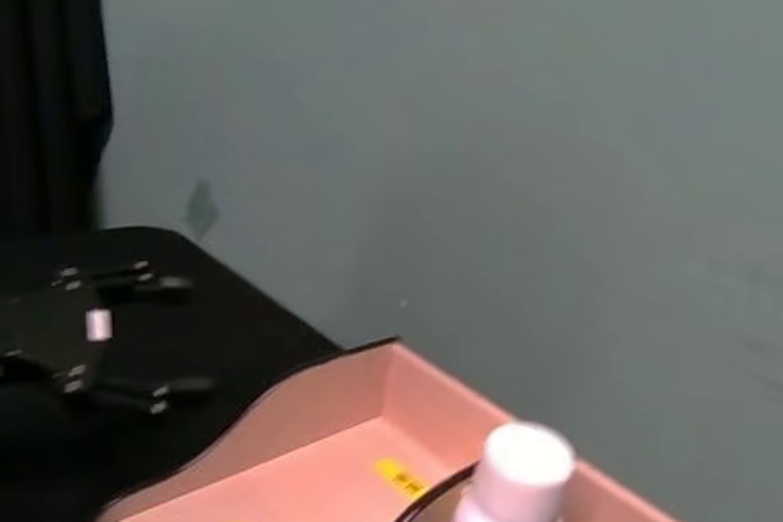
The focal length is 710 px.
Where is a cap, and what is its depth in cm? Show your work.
Position in the image: (526, 467)
Edges: (479, 462), (563, 486)
Span in pixels = sqrt((563 - 479)^2 + (486 - 462)^2) = 87 px
True span: about 3.2 cm
Distance from the camera = focal length * true span / span in pixels = 710 * 3.2 / 87 = 26.1 cm
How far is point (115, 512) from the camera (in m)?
0.33
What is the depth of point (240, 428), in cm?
36.6
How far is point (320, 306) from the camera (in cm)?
71.9
